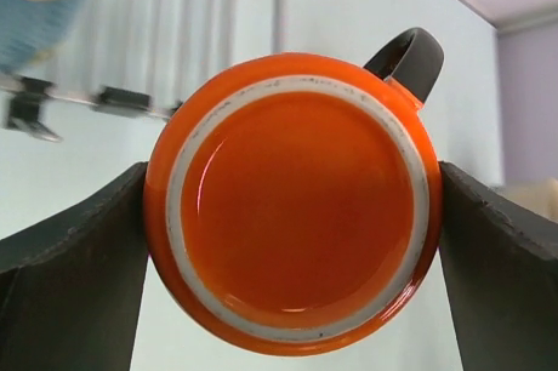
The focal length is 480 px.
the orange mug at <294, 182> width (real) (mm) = 78
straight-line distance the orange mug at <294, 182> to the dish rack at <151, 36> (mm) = 327
